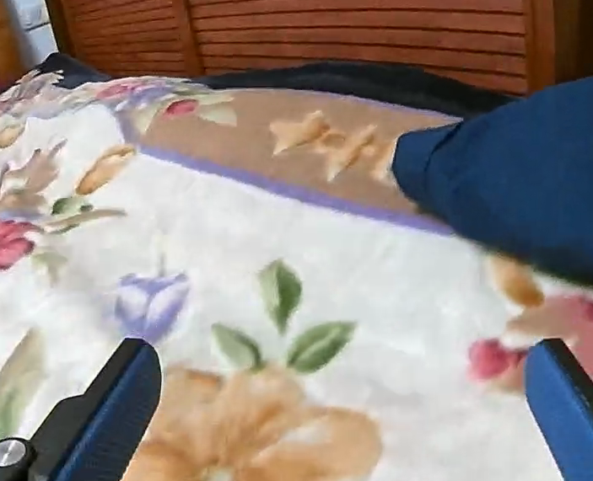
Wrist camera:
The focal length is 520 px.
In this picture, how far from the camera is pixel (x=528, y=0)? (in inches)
It's roughly 18.9in from the lens.
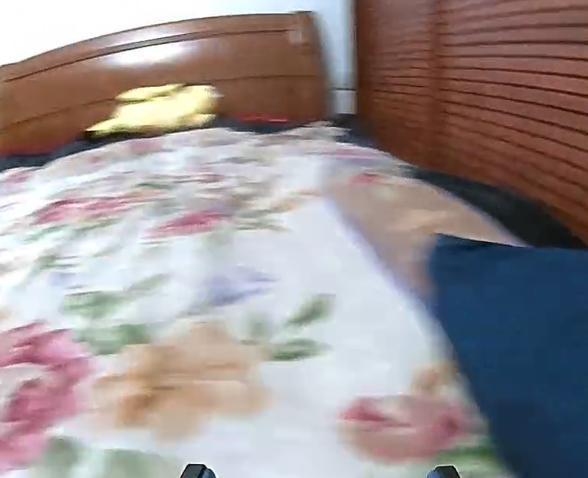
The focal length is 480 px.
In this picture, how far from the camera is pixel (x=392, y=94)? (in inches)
It's roughly 51.8in from the lens.
